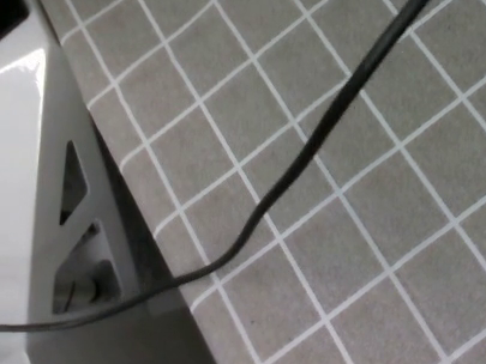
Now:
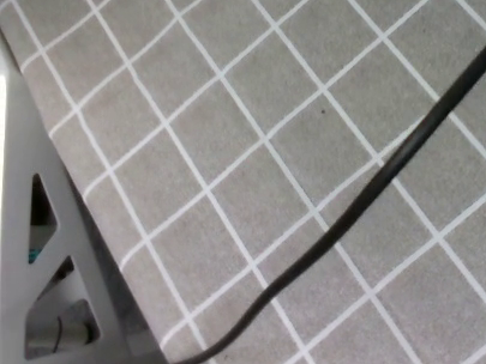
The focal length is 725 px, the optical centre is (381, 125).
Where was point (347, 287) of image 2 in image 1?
[367, 265]
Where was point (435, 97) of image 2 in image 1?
[456, 89]
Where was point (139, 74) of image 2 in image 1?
[175, 54]
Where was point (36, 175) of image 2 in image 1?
[70, 142]
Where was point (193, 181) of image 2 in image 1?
[225, 158]
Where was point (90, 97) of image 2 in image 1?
[128, 73]
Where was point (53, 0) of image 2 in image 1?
out of view
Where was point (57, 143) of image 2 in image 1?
[94, 114]
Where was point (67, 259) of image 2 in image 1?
[94, 222]
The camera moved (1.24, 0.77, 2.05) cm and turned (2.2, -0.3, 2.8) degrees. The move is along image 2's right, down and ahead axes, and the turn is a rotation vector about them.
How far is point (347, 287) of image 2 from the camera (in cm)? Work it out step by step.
Same point in image 1: (367, 265)
Lens distortion: small
With the camera's turn undone = (367, 265) rotated by (-2.2, 0.3, -2.8) degrees = (378, 295)
Parallax in x = 378 - 347 = 31 px
Pixels from centre = 378 - 381 = -3 px
Depth = (focal length * move right - pixels from centre * move ahead) / parallax = (725 * 1.24 - (-3) * 2.05) / 31 = (899 - (-6.15)) / 31 = 905.15 / 31 = 29.2 cm
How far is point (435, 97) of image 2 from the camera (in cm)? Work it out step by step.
Same point in image 1: (456, 89)
Lens distortion: small
With the camera's turn undone = (456, 89) rotated by (-2.2, 0.3, -2.8) degrees = (459, 113)
Parallax in x = 459 - 435 = 24 px
Pixels from centre = 459 - 381 = 78 px
Depth = (focal length * move right - pixels from centre * move ahead) / parallax = (725 * 1.24 - 78 * 2.05) / 24 = (899 - 159.9) / 24 = 739.1 / 24 = 30.8 cm
